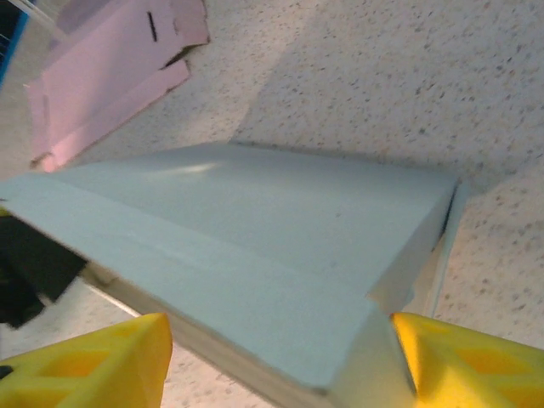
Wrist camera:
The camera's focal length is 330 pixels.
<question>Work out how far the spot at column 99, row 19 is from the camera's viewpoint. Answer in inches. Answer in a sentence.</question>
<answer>It's roughly 17.1 in from the lens.</answer>
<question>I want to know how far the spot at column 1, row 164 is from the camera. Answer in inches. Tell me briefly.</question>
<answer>20.0 in.</answer>
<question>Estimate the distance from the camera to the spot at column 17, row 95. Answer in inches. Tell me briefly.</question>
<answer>22.1 in, roughly.</answer>
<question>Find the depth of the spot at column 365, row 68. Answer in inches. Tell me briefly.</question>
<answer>Roughly 10.0 in.</answer>
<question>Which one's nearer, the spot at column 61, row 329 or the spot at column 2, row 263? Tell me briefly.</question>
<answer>Looks like the spot at column 2, row 263.</answer>
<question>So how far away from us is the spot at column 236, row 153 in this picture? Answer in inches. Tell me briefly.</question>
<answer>Somewhere near 10.2 in.</answer>
